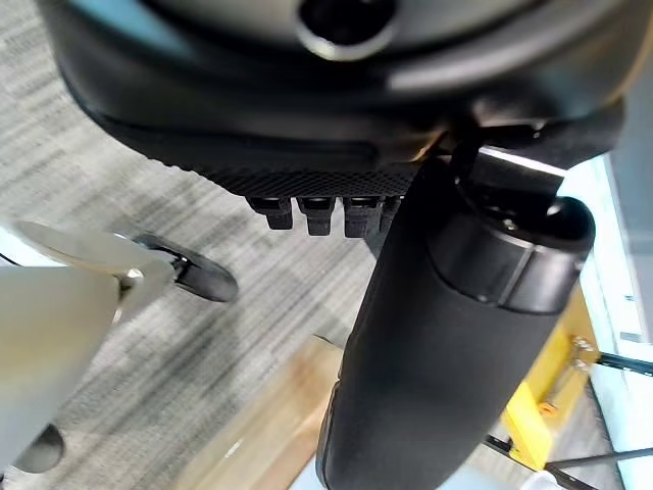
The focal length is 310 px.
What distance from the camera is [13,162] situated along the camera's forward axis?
0.458 m

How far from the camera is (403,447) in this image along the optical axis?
0.071 m

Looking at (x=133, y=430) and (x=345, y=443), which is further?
(x=133, y=430)

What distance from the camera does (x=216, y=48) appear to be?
4.1cm

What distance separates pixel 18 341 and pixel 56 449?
46.1cm

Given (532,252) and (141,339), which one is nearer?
(532,252)

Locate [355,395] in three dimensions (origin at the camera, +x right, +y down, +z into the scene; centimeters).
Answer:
(0.3, 3.2, 7.2)

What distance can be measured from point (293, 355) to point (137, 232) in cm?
37.0

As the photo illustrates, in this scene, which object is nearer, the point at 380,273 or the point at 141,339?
the point at 380,273

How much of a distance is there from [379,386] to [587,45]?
0.217 ft

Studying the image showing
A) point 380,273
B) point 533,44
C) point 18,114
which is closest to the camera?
point 533,44

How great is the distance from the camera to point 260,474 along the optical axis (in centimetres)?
47.1

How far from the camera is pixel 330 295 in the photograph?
0.686 meters

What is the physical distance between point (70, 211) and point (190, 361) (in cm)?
31.1

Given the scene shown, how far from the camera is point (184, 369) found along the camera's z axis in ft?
1.806

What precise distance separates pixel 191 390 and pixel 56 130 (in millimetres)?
482

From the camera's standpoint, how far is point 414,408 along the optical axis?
6.5 cm

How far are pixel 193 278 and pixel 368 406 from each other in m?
0.518

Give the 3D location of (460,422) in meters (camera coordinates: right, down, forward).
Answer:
(0.025, 0.035, 0.066)

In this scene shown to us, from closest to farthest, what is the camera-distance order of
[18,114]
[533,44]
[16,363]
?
[533,44] → [16,363] → [18,114]

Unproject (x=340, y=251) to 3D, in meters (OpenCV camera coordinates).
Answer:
(-0.004, -0.014, 0.695)

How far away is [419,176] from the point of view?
0.199 feet

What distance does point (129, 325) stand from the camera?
51.3 centimetres
